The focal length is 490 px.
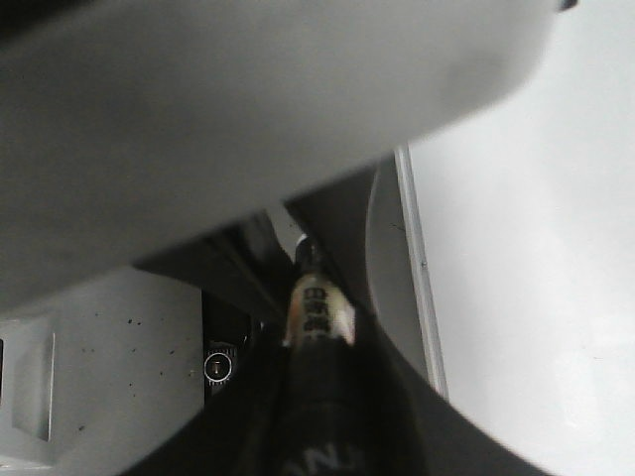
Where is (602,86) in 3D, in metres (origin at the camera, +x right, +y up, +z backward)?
(0.182, 0.088, -0.312)

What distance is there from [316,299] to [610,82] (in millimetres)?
280

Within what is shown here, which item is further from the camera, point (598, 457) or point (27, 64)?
point (598, 457)

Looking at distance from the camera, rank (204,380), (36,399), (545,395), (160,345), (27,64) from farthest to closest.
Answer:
(204,380)
(160,345)
(36,399)
(545,395)
(27,64)

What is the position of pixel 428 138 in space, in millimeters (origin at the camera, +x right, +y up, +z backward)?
(102, 79, -439)

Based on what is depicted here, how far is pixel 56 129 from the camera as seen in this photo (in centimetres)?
7.4

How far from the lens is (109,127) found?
2.96 inches

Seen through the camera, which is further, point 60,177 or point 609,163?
point 609,163

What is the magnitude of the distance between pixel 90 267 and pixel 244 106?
56 millimetres

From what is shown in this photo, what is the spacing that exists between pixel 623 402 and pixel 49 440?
0.49 m

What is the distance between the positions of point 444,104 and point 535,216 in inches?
11.45

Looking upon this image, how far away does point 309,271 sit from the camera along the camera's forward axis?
146 millimetres

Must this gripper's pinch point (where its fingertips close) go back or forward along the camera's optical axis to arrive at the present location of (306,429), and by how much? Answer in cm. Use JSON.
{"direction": "back", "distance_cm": 4.6}

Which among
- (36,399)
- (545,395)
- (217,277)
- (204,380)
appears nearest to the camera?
(217,277)

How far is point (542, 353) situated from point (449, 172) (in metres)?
0.16

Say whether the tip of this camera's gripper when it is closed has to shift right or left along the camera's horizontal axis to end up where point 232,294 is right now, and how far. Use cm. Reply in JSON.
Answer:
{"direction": "left", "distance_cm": 2.5}

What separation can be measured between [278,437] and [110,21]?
6.0cm

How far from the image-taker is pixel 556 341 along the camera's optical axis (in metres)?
0.33

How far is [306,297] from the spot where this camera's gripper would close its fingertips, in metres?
0.02

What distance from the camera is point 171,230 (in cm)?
10.0

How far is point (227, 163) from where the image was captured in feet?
0.28

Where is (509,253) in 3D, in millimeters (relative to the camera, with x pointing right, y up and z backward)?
(142, -20, -358)

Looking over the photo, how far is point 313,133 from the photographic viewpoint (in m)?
0.08

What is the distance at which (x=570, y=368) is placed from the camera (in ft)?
1.04

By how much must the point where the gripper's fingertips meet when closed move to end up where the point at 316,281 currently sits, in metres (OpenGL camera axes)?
(-0.003, 0.016, -0.022)

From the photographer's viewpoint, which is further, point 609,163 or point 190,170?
point 609,163

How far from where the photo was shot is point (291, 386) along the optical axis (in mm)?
84
